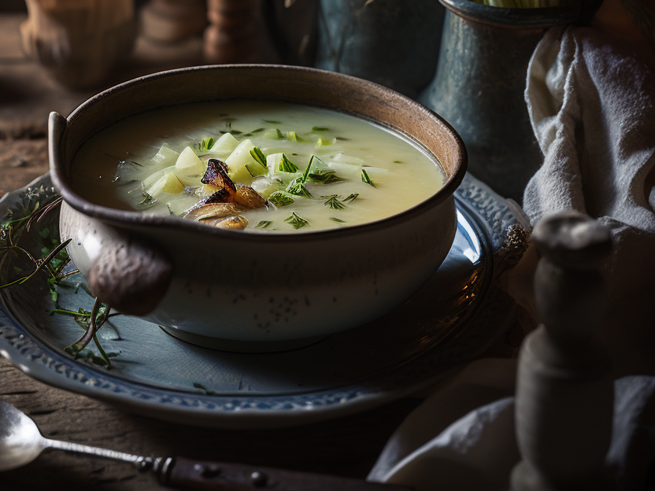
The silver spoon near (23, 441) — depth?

59 centimeters

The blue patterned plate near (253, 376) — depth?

62 centimeters

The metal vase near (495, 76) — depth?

73 centimeters

